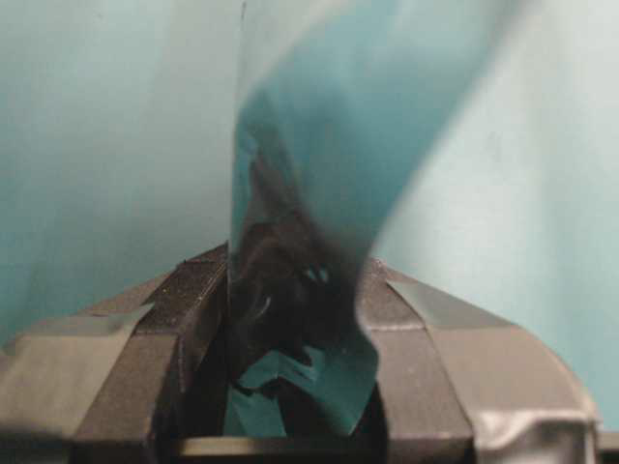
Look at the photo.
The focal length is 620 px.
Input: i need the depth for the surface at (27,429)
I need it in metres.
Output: Roughly 0.067 metres from the viewpoint.
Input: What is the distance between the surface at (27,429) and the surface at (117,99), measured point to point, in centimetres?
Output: Just about 13.4 centimetres.
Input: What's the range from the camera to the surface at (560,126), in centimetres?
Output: I'd say 19.3 centimetres.
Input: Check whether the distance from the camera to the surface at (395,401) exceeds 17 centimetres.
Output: Nope
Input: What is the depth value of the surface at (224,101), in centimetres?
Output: Estimated at 18.6 centimetres.
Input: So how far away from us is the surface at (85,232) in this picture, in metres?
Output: Close to 0.166 metres.
